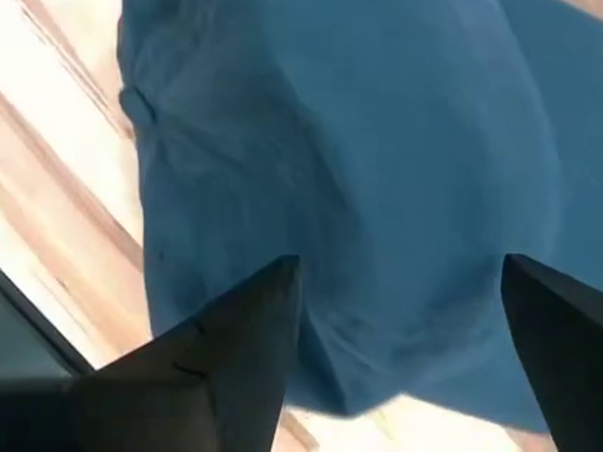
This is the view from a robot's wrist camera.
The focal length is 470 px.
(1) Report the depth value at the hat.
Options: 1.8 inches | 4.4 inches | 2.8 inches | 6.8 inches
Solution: 4.4 inches
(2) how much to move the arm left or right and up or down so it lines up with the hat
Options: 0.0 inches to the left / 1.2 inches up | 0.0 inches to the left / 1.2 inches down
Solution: 0.0 inches to the left / 1.2 inches up
